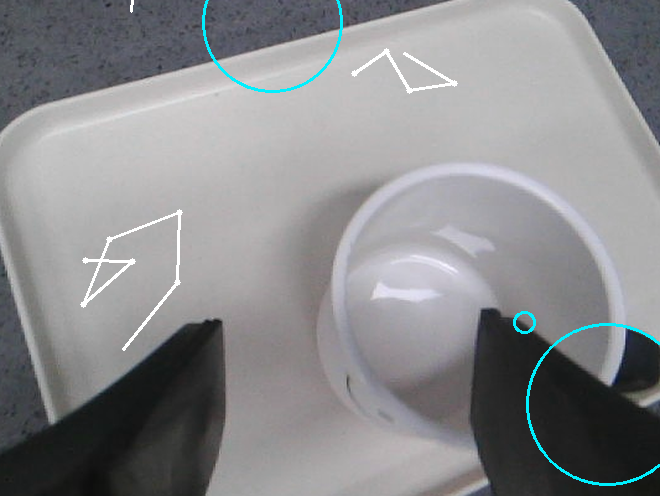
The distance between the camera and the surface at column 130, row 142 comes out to 0.278 m.
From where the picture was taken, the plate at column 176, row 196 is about 0.275 m away.
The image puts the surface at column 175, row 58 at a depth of 0.295 m.
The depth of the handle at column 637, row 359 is 0.266 m.
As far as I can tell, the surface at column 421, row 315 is 0.274 m from the camera.
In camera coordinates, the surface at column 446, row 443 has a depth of 0.178 m.
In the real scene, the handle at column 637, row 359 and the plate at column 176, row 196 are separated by 0.216 m, point to point.
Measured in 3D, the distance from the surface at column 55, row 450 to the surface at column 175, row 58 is 0.252 m.
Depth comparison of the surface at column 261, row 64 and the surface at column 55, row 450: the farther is the surface at column 261, row 64.
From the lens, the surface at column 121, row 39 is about 0.295 m away.
